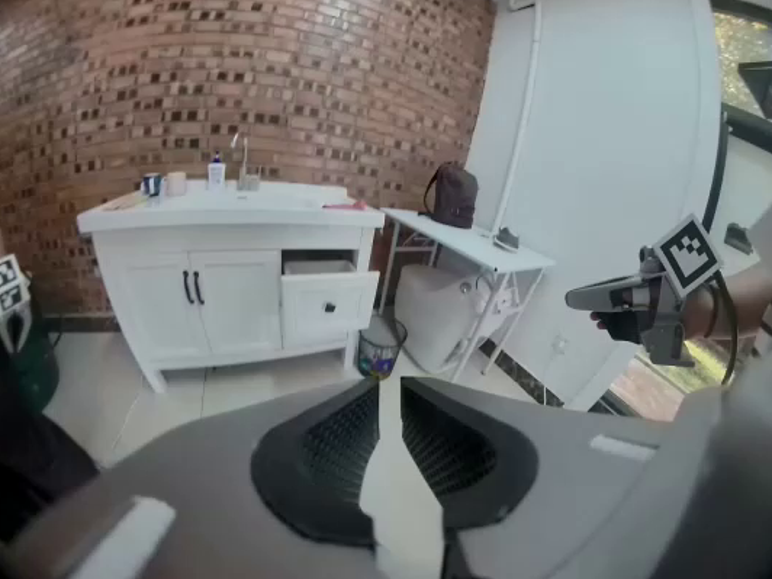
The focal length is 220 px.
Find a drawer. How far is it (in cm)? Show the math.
Position in the image: (321, 304)
Endpoints: (281, 309), (371, 306)
Size in pixels = √((371 - 281)² + (309 - 306)²) = 90 px
Physical size ≈ 28.5 cm
Depth = focal length · physical size / size in pixels = 220 · 28.5 / 90 = 69.7 cm
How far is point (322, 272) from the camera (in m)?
0.845
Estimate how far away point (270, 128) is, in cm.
82.7
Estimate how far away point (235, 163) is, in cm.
82.3
